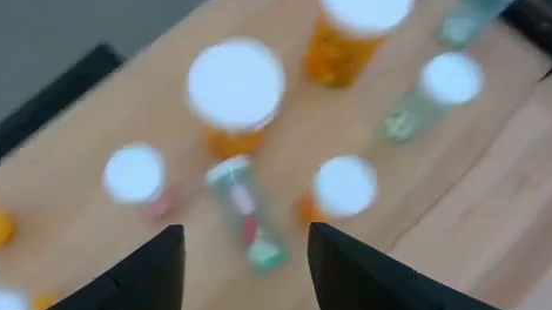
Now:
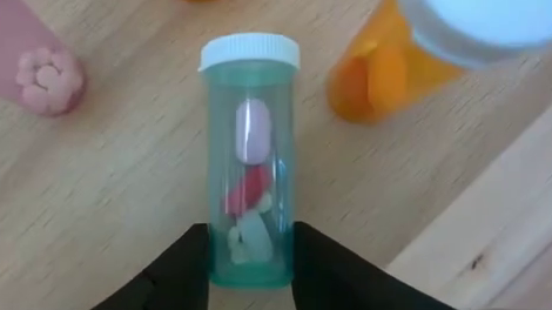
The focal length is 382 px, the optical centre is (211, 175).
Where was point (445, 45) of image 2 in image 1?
[321, 210]
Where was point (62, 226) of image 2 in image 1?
hidden
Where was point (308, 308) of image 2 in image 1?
on the gripper
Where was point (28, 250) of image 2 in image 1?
hidden
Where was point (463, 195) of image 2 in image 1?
hidden
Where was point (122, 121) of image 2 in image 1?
[186, 223]
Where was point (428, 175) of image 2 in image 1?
hidden
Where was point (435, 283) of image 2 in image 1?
out of view
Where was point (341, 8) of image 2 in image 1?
[296, 168]
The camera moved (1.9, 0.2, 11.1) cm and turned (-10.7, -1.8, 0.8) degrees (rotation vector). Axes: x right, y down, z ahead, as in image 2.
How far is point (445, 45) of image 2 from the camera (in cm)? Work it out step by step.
In image 1: (321, 210)
Lens distortion: small
With the camera's turn undone = (321, 210) rotated by (10.7, 1.8, -0.8) degrees = (334, 137)
Parallax in x = 334 - 445 = -111 px
Pixels from centre = 334 - 211 = 123 px
Depth = (focal length · move right - pixels from centre · move ahead) / parallax = (382 · 1.9 - 123 · 11.1) / (-111) = (725.8 - 1365.3) / (-111) = -639.5 / (-111) = 5.8 cm
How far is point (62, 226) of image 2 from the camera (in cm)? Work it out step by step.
In image 1: hidden, so can't triangulate
Estimated depth ≈ 11.4 cm
